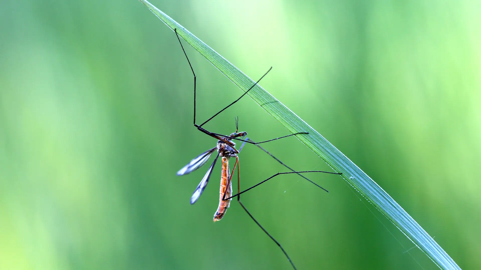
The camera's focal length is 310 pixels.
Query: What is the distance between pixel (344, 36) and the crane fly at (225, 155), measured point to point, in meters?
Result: Approximately 0.028 m.
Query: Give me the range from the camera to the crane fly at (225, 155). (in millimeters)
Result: Approximately 55 mm.
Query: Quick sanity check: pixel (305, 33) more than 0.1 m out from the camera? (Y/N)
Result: N.
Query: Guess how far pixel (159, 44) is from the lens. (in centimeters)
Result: Approximately 5.6 cm.
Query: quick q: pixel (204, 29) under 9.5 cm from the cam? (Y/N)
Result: Y.
